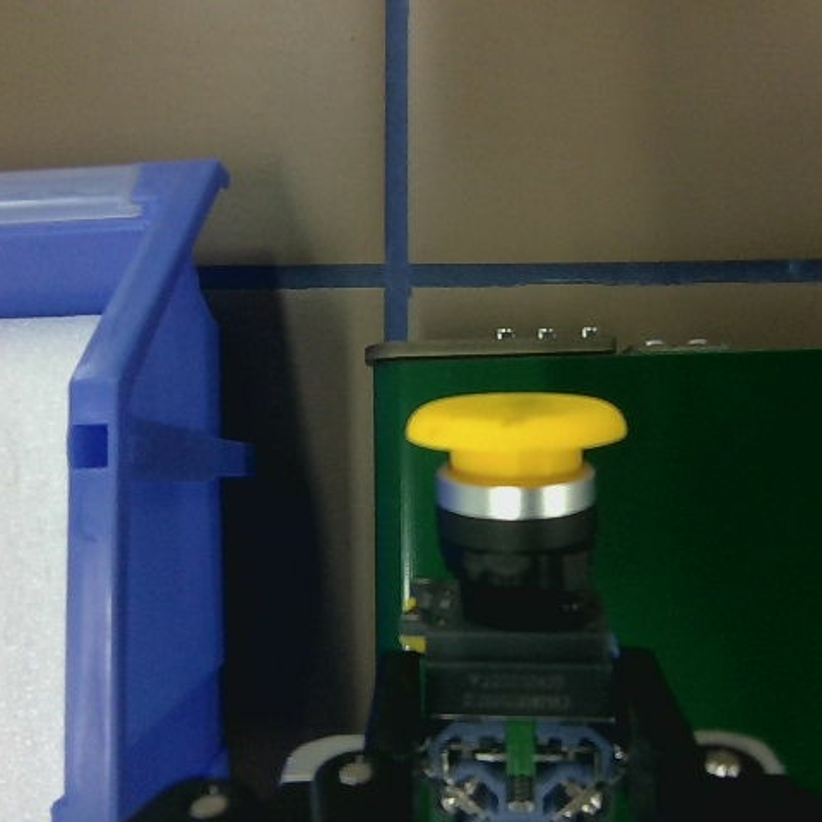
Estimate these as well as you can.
- Estimate depth: the foam-lined bin. (in centimeters)
= 26.5
- Okay, and how long is the yellow button, in centimeters?
= 4.0
- Depth of the yellow button from the viewer, in centimeters?
= 14.1
